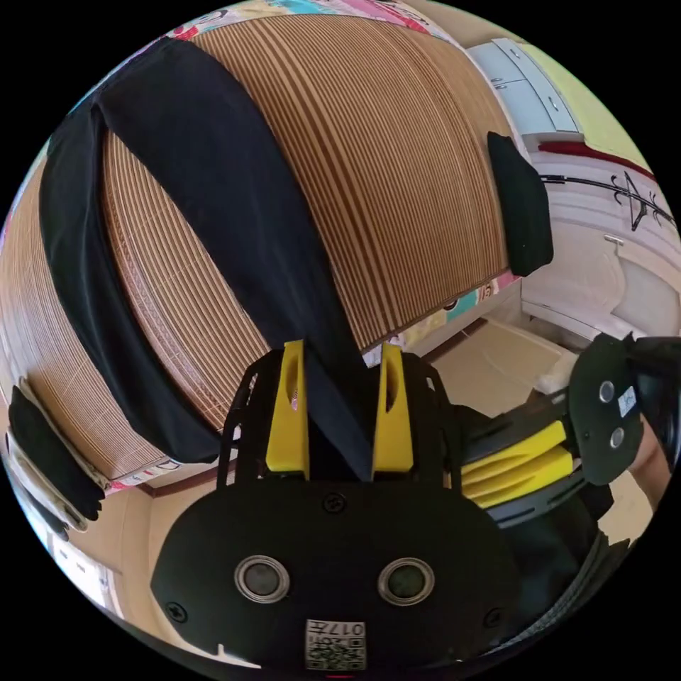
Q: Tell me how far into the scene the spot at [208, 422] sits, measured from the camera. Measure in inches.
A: The spot at [208, 422] is at a depth of 13.5 inches.
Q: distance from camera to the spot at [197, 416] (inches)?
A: From the lens, the spot at [197, 416] is about 12.9 inches away.
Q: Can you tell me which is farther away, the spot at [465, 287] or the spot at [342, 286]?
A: Between the spot at [342, 286] and the spot at [465, 287], the one that lies farther from the camera is the spot at [465, 287].
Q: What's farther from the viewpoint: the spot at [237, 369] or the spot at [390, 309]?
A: Between the spot at [237, 369] and the spot at [390, 309], the greater distance from the camera belongs to the spot at [390, 309].
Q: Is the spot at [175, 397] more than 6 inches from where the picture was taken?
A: Yes
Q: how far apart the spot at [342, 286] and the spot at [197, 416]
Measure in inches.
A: Measured in 3D, the distance from the spot at [342, 286] to the spot at [197, 416] is 15.1 inches.
